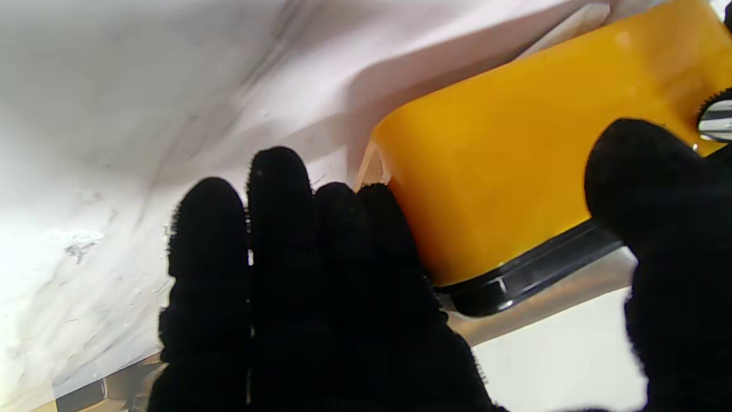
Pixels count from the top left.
Seen from the camera, pixel (469,325) lies at a depth of 19.8 inches.
Seen from the camera, pixel (102,350) lies at a depth of 14.9 inches.
Seen from the camera, pixel (468,6) lies at a depth of 4.8 inches.
Seen from the camera, pixel (170,226) lies at a depth of 7.0 inches.
